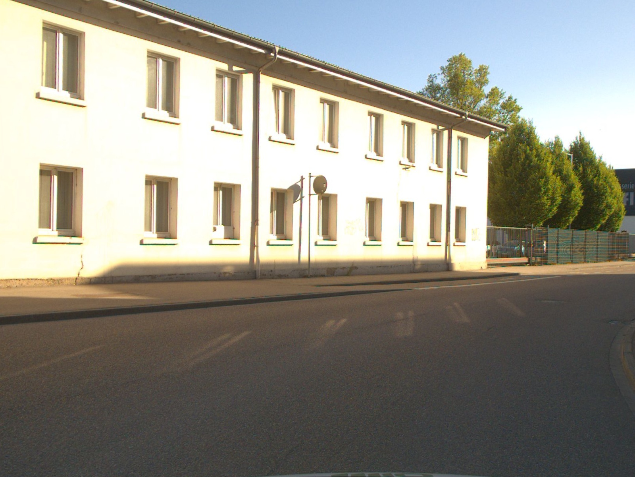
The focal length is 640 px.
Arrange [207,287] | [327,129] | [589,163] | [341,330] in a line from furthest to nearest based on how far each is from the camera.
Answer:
[589,163]
[327,129]
[207,287]
[341,330]

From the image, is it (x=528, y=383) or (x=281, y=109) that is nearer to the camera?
(x=528, y=383)

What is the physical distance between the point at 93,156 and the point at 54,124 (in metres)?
1.12

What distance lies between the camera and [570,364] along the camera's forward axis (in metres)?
8.24

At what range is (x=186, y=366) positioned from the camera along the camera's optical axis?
7.39m

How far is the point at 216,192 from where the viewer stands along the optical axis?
60.0ft

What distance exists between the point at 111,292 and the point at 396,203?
43.6ft

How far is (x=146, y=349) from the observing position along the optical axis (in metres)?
8.26

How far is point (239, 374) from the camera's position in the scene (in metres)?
7.08

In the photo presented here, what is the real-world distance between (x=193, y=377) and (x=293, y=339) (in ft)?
9.03

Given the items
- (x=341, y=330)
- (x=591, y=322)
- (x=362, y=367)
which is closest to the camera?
(x=362, y=367)

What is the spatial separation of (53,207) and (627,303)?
14.1 metres

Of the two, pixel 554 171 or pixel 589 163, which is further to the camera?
pixel 589 163

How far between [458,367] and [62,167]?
10.8 m

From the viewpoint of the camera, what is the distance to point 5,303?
38.1 feet

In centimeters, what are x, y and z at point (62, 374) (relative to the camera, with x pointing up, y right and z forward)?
(-135, -267, 684)

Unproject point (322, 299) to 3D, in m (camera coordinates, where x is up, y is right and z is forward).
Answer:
(-1.36, 0.13, 15.16)

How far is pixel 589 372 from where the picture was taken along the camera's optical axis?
777cm

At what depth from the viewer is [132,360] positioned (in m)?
7.60

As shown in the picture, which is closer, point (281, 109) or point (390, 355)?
point (390, 355)

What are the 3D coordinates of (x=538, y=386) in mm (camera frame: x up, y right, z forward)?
(-1546, 2425, 6931)

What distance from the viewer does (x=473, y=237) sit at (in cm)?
2960

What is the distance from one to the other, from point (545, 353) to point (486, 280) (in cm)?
1519
